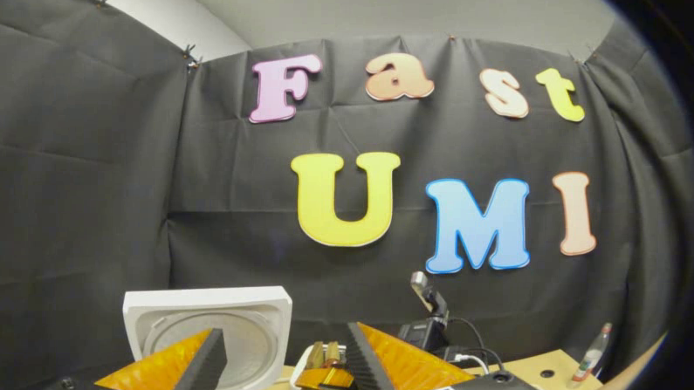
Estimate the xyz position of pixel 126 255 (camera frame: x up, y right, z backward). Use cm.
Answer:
(-23.2, -73.9, -70.7)

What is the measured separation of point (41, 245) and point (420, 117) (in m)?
1.291

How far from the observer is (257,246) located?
2.906ft

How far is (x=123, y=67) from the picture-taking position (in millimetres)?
722

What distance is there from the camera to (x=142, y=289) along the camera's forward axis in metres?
0.743

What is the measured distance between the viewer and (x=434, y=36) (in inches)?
39.31

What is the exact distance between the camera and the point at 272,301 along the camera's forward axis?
38.4cm

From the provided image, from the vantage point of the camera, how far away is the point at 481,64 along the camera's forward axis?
0.915 meters

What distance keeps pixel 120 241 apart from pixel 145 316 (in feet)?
2.190

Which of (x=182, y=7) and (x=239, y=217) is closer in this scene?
(x=239, y=217)

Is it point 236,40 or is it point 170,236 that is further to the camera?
point 236,40

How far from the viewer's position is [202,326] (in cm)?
32.3

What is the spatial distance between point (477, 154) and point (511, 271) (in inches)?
16.94

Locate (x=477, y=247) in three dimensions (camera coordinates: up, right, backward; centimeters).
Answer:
(-17.1, 41.0, -78.4)

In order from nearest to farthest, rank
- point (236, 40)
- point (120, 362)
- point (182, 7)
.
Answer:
point (120, 362), point (182, 7), point (236, 40)

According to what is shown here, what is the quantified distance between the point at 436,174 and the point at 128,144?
1.078 meters

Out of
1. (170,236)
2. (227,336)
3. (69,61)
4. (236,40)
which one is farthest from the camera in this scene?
(236,40)

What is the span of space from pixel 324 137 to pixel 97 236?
2.856 feet

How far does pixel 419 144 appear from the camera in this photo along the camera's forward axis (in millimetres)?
903

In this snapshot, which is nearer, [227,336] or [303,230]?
[227,336]

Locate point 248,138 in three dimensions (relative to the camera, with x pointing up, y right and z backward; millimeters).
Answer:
(251, -366, -991)

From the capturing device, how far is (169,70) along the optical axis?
97.8 cm

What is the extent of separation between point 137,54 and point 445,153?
128.5 centimetres
